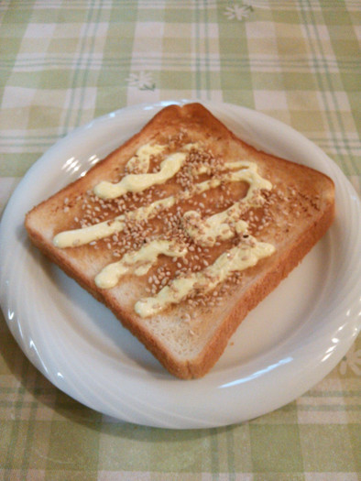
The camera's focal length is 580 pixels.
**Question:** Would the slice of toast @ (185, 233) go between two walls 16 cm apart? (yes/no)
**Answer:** yes

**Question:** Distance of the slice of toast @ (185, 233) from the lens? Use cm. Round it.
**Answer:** Roughly 29 cm from the viewpoint.

